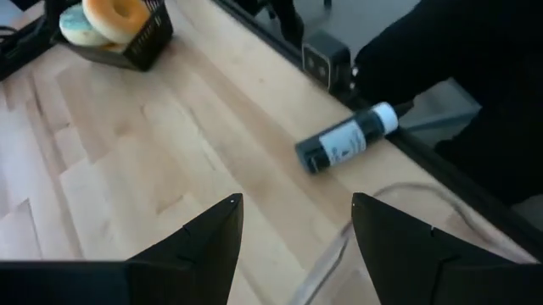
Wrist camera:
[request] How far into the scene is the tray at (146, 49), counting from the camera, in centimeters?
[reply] approximately 37.9 cm
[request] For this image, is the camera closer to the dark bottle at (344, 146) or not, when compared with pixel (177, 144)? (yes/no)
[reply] yes
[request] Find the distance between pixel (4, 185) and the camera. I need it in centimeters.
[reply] approximately 36.1 cm
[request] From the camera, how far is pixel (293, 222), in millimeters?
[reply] approximately 254 mm
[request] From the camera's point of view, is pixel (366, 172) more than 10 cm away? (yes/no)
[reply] yes
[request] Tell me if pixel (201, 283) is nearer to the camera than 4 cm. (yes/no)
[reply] no
